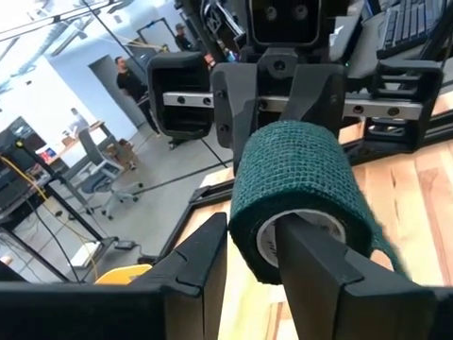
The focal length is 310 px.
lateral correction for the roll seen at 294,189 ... right
